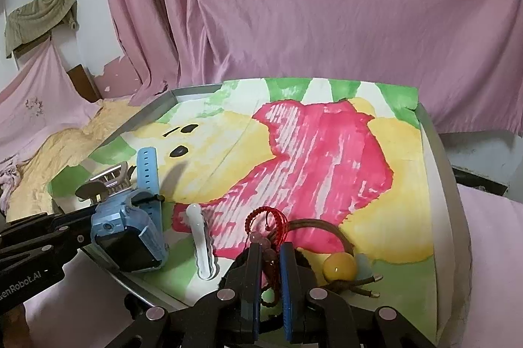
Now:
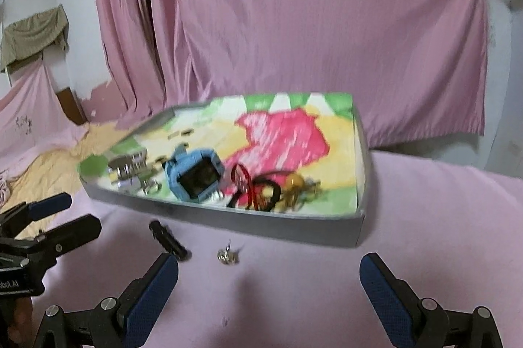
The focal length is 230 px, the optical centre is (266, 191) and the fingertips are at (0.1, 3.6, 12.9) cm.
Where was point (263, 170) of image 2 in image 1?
[294, 211]
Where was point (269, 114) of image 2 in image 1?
[302, 105]
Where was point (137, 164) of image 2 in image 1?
[114, 187]
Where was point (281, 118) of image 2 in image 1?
[320, 114]
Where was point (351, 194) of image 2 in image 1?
[427, 281]
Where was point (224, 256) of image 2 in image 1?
out of view
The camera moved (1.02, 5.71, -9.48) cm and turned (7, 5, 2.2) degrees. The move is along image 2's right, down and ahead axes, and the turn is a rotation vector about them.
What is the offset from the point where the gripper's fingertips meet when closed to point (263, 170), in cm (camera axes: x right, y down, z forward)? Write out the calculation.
Same point in image 1: (294, 211)
Lens distortion: small
Corrected for the turn = (294, 211) rotated by (-7, -5, -2.2) degrees = (275, 239)
Parallax in y = 239 - 170 = 69 px
Pixels from centre = 239 - 191 = 48 px
Depth = (focal length · move down - pixels from centre · move ahead) / parallax = (230 · 5.71 - 48 · (-9.48)) / 69 = (1313.3 - (-455.04)) / 69 = 1768.34 / 69 = 25.6 cm
Right of the camera = (x - centre x) · depth / focal length = (263 - 266) · 25.6 / 230 = -0.3 cm
Down from the camera = (y - centre y) · depth / focal length = (170 - 191) · 25.6 / 230 = -2.3 cm
From the fingertips = (right, down, depth) - fingertips = (-0.3, -2.3, 25.6) - (0.1, 3.6, 12.9) = (-0.4, -5.9, 12.7) cm
If I closed now, would that point be between the fingertips? no
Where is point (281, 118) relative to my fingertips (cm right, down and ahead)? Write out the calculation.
Same point in image 1: (320, 114)
Lens distortion: small
Corrected for the turn = (320, 114) rotated by (-7, -5, -2.2) degrees = (295, 144)
Parallax in y = 144 - 118 = 26 px
Pixels from centre = 144 - 191 = -47 px
Depth = (focal length · move down - pixels from centre · move ahead) / parallax = (230 · 5.71 - (-47) · (-9.48)) / 26 = (1313.3 - 445.56) / 26 = 867.74 / 26 = 33.4 cm
Right of the camera ≈ 2.3 cm
Down from the camera ≈ -11.2 cm
From the fingertips = (right, down, depth) - fingertips = (2.3, -11.2, 33.4) - (0.1, 3.6, 12.9) = (2.2, -14.8, 20.5) cm
If I closed now, would that point be between the fingertips? no
